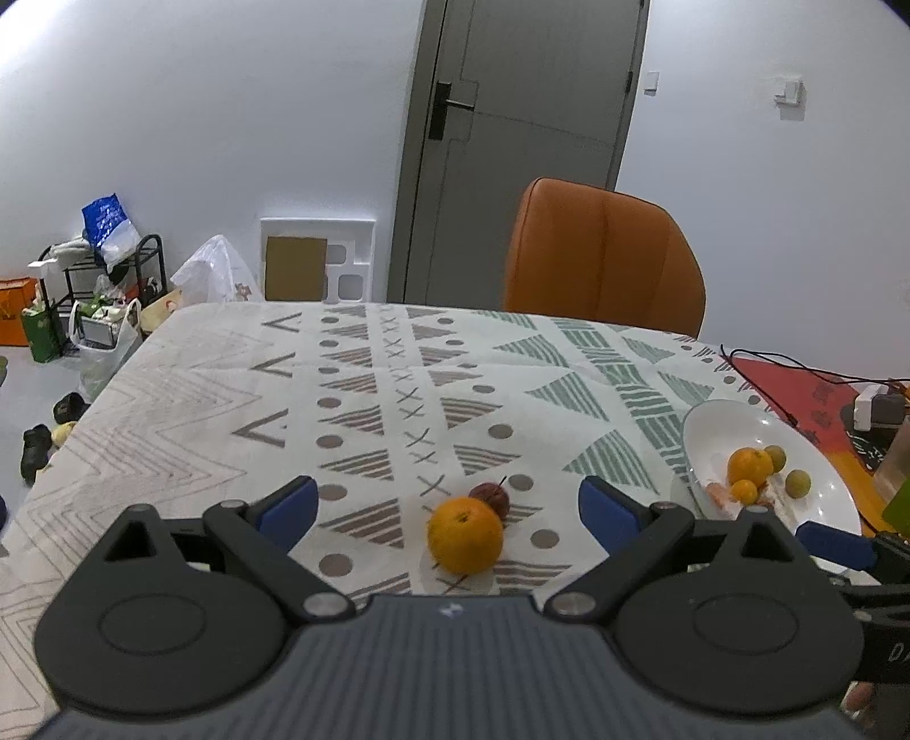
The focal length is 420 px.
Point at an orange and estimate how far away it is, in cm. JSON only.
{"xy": [462, 527], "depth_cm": 20.6}
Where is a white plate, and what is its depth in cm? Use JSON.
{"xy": [718, 427], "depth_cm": 33.0}
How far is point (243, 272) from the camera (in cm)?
141.0
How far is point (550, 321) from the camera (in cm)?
51.1
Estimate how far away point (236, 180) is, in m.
1.34
